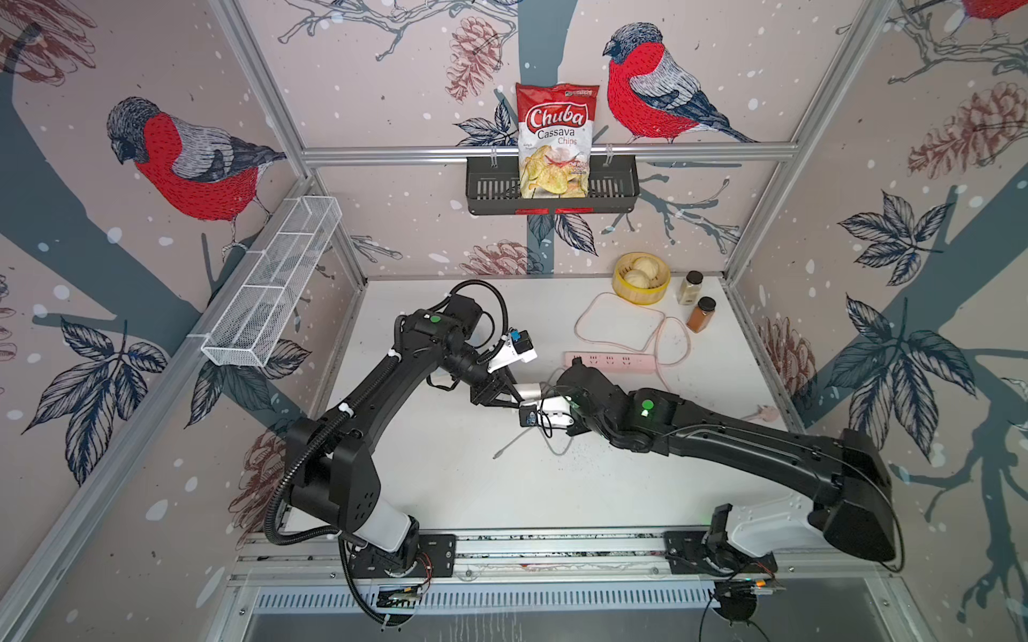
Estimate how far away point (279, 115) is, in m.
0.856
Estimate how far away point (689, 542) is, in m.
0.752
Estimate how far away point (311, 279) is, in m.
0.810
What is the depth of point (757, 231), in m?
1.112
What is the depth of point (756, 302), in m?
1.151
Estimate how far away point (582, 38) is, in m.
0.800
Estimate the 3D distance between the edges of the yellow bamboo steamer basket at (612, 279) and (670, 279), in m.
0.179
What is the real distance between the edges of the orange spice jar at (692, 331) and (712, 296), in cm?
11.3
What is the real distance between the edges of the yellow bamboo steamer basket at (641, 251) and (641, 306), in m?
0.180
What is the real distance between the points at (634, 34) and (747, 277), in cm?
80.2
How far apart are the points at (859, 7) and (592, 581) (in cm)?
120.2
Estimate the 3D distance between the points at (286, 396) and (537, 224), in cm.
78.8
